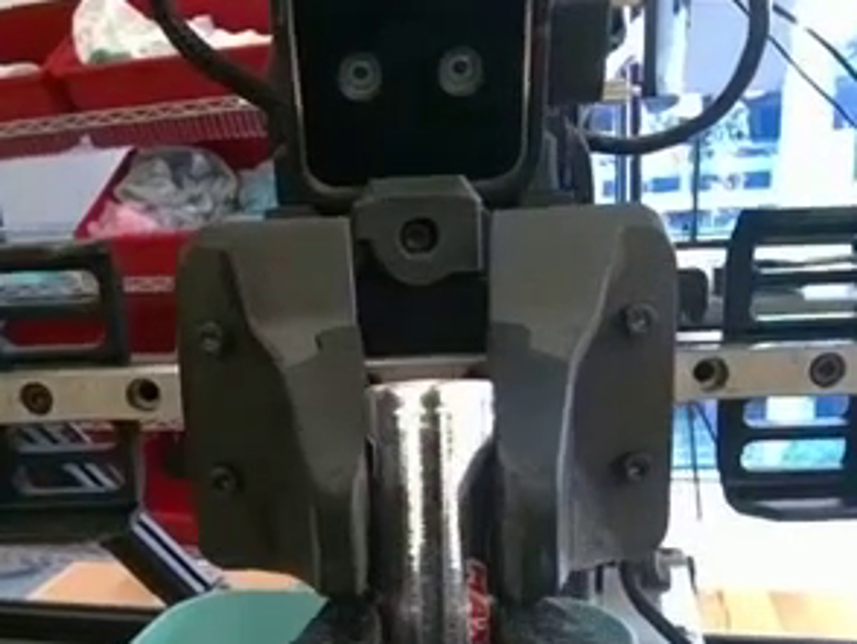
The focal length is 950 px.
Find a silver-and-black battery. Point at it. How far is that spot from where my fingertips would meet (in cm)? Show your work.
Where the fingertips would meet: at (446, 626), depth ≈ 10.9 cm
Silver-and-black battery: at (432, 418), depth ≈ 10.3 cm
Forward = object depth - fingertip depth = 10.3 - 10.9 = -0.6 cm
Right of the fingertips ≈ -0.2 cm
Down from the fingertips ≈ -2.4 cm
Distance = √(forward² + right² + down²) = √((-0.6)² + (-0.2)² + (-2.4)²) = 2.5 cm
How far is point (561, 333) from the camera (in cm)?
13.9
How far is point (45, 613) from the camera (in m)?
0.565
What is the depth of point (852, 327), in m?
0.170
